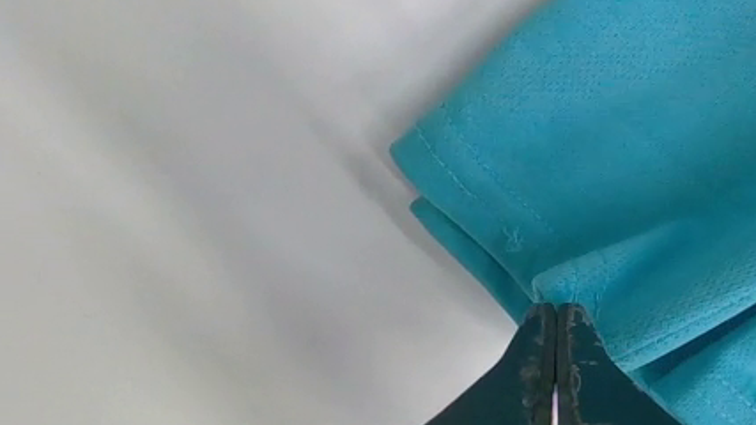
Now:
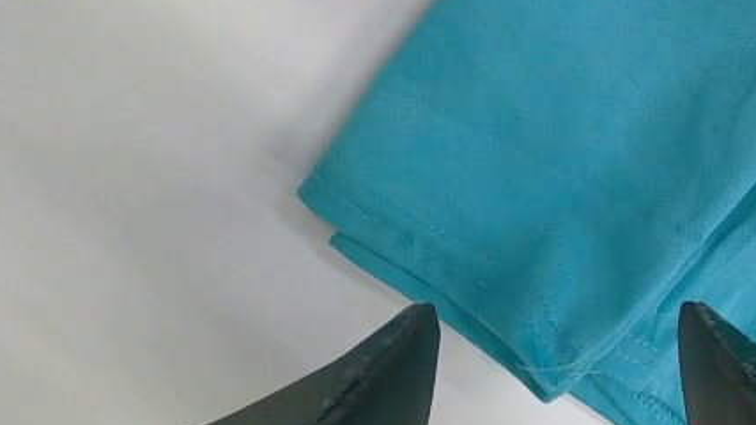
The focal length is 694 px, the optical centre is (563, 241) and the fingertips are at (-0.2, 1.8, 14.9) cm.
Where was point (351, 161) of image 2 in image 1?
[463, 126]
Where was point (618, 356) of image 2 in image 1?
[706, 405]
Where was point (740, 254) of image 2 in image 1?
out of view
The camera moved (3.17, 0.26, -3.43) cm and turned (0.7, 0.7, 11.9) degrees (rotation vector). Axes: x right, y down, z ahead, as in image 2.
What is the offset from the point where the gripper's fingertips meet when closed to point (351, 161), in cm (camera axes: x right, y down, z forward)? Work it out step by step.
In image 1: (463, 126)
Lens distortion: small
With the camera's turn undone = (463, 126) rotated by (-0.7, -0.7, -11.9) degrees = (434, 158)
Shift in x = 434 - 351 = 83 px
Pixels from centre = 434 - 563 = -129 px
Depth = (focal length · move right - pixels from centre · move ahead) / shift = (694 · 3.17 - (-129) · (-3.43)) / 83 = (2199.98 - 442.47) / 83 = 1757.51 / 83 = 21.2 cm
Right of the camera = (x - centre x) · depth / focal length = (351 - 563) · 21.2 / 694 = -6.5 cm
Down from the camera = (y - centre y) · depth / focal length = (161 - 241) · 21.2 / 694 = -2.4 cm
From the fingertips = (right, down, depth) - fingertips = (-6.5, -2.4, 21.2) - (-0.2, 1.8, 14.9) = (-6.3, -4.2, 6.3) cm
Between the fingers? no
